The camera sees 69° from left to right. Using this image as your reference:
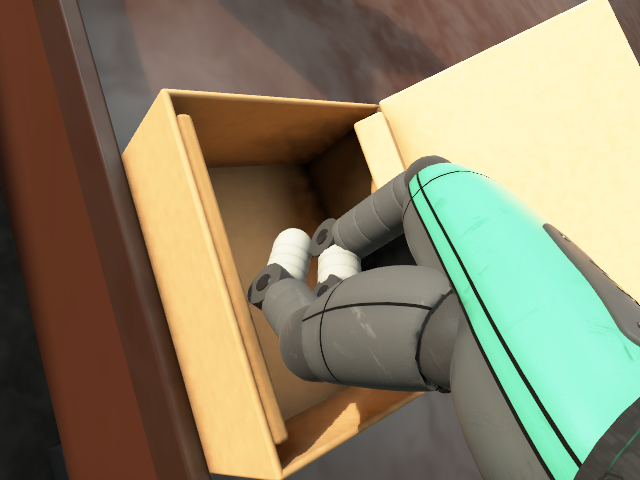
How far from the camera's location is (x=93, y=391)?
0.285 meters

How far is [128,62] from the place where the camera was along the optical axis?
242 mm

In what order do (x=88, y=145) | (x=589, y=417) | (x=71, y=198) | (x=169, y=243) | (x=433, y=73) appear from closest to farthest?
(x=589, y=417), (x=169, y=243), (x=88, y=145), (x=71, y=198), (x=433, y=73)

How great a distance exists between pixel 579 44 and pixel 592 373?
0.621ft

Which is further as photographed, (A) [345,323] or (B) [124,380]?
(B) [124,380]

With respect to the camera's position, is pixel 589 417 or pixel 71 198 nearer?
pixel 589 417

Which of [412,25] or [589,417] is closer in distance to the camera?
[589,417]

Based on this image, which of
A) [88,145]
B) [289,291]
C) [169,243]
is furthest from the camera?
[88,145]

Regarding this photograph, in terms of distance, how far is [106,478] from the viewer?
29.2cm

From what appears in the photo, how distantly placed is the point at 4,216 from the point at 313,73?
0.730 metres

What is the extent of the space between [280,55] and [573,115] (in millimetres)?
191

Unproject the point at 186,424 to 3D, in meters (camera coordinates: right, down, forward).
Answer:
(-0.052, 0.072, 0.181)

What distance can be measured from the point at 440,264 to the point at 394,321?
0.018m

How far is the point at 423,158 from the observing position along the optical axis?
5.59 inches

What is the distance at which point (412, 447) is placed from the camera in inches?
10.73

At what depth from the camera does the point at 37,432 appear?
2.417 feet

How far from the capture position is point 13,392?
735 millimetres

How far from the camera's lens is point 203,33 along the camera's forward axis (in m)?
0.280

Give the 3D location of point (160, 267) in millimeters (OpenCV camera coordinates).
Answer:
(-65, 11, 189)

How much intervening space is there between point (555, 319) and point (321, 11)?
34.3 cm

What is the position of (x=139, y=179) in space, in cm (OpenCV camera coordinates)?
(-7.5, -2.5, 19.2)

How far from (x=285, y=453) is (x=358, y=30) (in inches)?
13.22

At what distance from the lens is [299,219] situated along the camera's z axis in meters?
0.271
